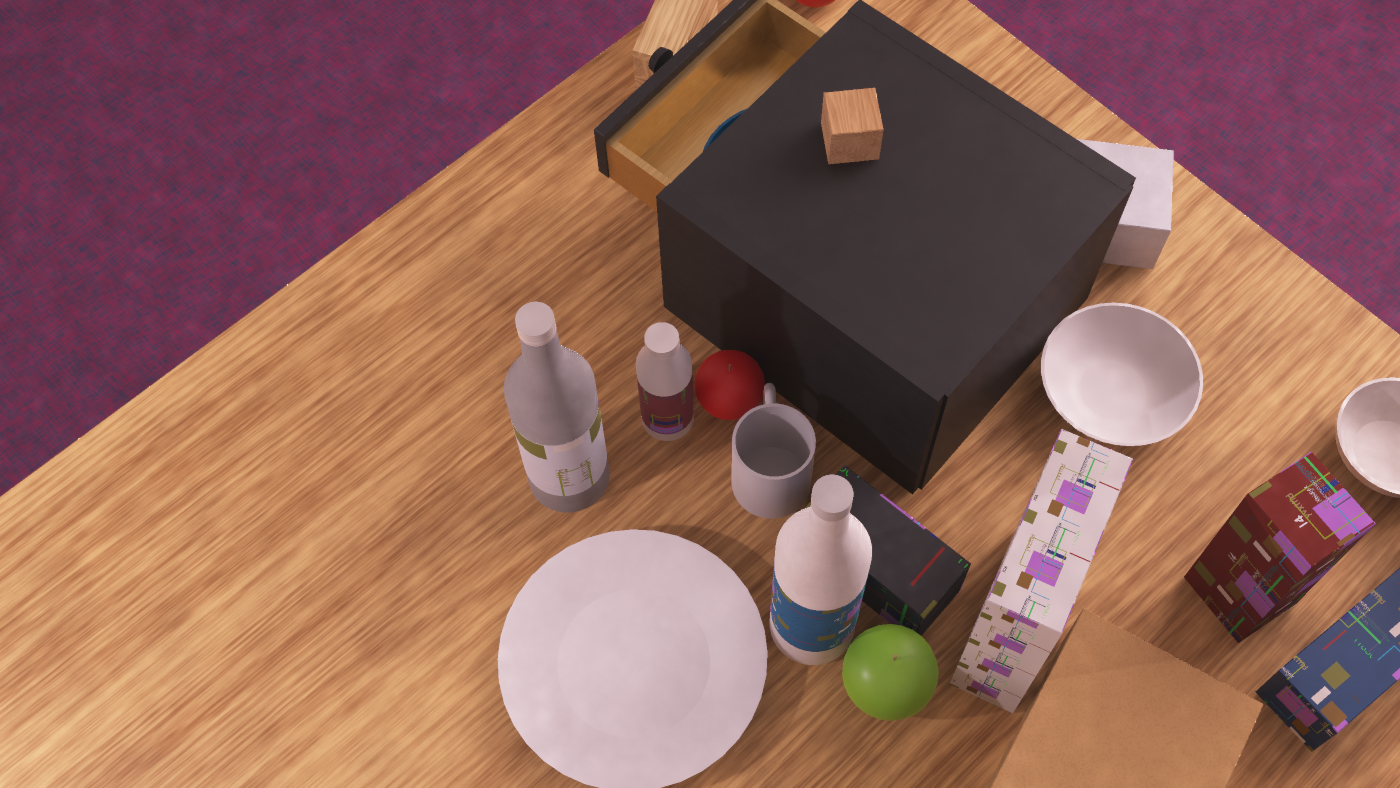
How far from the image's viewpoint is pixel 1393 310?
2615mm

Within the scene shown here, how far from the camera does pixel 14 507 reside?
1482 mm

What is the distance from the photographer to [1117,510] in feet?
4.808

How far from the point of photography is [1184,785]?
1260mm

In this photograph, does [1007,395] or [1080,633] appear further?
[1007,395]

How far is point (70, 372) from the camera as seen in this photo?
8.522ft

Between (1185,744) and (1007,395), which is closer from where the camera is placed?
(1185,744)

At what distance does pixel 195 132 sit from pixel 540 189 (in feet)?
4.603

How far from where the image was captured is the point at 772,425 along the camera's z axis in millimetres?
1452

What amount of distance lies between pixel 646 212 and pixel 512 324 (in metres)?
0.182

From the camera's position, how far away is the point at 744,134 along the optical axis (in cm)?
141.8

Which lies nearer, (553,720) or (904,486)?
(553,720)

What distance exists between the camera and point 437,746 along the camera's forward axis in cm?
137.8

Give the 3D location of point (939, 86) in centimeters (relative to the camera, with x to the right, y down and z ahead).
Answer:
(21.6, -27.7, 143.8)

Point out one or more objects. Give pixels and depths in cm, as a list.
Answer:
- box [1041, 571]: 120.3 cm
- mug [772, 453]: 149.1 cm

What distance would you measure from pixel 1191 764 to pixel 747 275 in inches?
21.27

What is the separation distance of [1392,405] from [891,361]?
0.523 meters

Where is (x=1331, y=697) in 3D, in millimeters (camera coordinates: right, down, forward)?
(522, 251, 1319)
